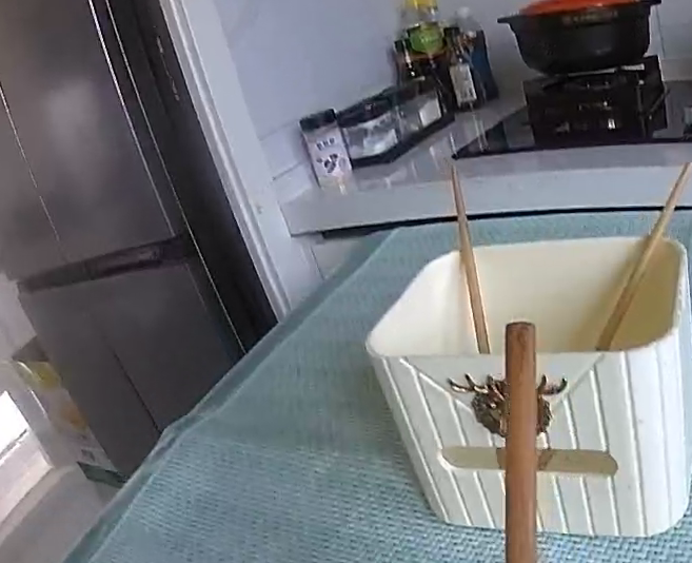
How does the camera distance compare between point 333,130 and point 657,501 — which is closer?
point 657,501

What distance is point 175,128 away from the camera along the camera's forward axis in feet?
3.071

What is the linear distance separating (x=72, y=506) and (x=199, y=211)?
5.549 ft

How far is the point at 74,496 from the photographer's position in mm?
2238

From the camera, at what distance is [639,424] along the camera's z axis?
0.270 m

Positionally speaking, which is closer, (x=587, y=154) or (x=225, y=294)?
(x=587, y=154)

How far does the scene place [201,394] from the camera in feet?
4.174

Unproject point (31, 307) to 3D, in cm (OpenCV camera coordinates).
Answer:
(-84.2, 1.9, 158.2)

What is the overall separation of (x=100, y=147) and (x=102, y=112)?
7.0 centimetres

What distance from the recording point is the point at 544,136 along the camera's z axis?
34.43 inches

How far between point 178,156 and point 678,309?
82.8cm

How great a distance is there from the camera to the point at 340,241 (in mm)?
971

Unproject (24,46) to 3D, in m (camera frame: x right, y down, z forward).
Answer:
(-0.630, -0.470, 1.075)

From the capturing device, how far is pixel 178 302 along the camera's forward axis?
1153mm

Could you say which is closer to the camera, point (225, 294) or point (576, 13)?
point (576, 13)

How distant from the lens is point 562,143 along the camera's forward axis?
81.8 cm

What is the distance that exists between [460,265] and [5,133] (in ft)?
4.044

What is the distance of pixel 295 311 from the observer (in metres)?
0.752

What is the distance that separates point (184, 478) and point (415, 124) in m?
0.749

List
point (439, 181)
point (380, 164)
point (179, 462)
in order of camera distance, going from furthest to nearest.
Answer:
point (380, 164)
point (439, 181)
point (179, 462)

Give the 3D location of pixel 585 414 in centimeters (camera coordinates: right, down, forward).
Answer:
(11.0, 6.1, 28.1)

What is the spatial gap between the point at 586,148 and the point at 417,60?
523mm

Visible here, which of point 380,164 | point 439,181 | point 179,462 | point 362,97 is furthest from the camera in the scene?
point 362,97
